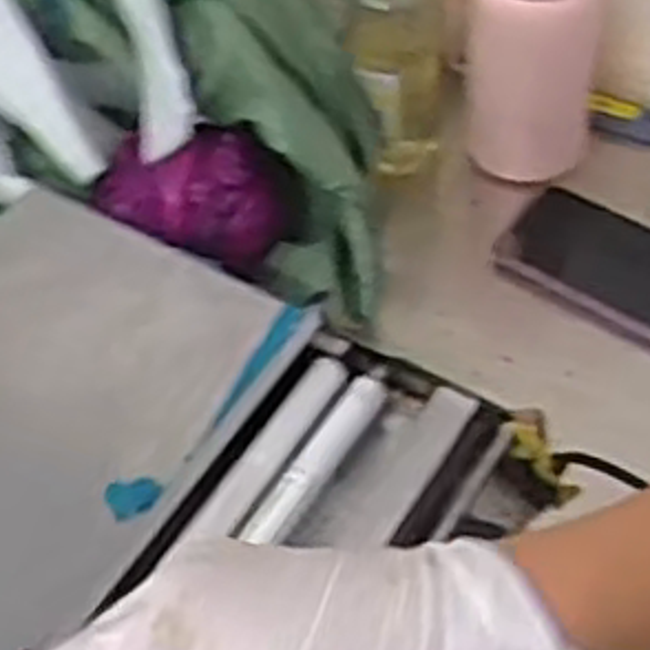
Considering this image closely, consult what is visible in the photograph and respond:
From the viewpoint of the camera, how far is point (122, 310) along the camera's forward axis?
62.8cm

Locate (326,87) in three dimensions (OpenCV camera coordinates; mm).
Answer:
(0, -138, 780)

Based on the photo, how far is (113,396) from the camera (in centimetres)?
61.3

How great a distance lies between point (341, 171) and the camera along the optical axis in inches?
29.48

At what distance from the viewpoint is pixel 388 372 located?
2.011ft

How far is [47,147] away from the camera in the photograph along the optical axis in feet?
2.58

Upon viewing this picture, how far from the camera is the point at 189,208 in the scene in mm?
751

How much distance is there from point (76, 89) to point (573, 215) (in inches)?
12.30

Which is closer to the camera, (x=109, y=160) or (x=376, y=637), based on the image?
(x=376, y=637)

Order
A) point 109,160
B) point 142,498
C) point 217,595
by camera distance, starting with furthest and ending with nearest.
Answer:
point 109,160 → point 142,498 → point 217,595

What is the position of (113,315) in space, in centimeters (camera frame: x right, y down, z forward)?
(-9.5, -0.5, 62.8)

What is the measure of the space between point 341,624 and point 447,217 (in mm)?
552

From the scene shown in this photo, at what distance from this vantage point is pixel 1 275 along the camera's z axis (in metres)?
0.64

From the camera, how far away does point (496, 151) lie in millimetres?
841

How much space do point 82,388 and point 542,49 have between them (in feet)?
1.11

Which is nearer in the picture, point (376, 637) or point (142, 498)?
point (376, 637)

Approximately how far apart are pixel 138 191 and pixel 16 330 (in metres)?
0.16

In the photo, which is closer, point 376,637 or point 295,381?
point 376,637

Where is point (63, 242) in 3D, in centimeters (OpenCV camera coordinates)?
(-12.2, -4.0, 64.6)

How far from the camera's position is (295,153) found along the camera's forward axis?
0.74m

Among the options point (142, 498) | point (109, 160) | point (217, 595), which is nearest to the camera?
point (217, 595)

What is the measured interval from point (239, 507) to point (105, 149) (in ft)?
0.92

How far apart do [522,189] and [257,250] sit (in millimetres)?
191
